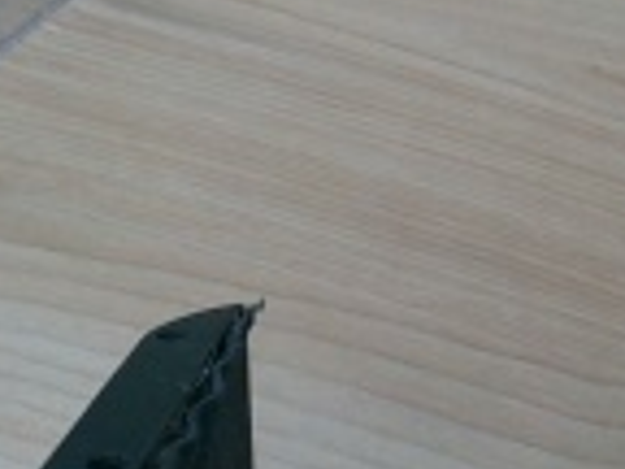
Q1. camera to pixel [414, 271] distance pls
[A] 20.7 centimetres
[B] 40.9 centimetres
A1. [A] 20.7 centimetres

Q2. Depth reading at pixel [80, 306]?
[A] 40.7 centimetres
[B] 20.6 centimetres
A2. [B] 20.6 centimetres

Q3. Depth check: which is nearer the camera, pixel [397, 49] or pixel [531, 232]?
[A] pixel [397, 49]
[B] pixel [531, 232]
A3. [B] pixel [531, 232]

Q4. Estimate the distance between the camera and pixel [180, 262].
[A] 12.0 centimetres
[B] 21.2 centimetres
A4. [B] 21.2 centimetres

Q5. Compute the norm of the vector from pixel [562, 297] to pixel [414, 271]. (Unit: centimeters)
A5. 3.3 centimetres.

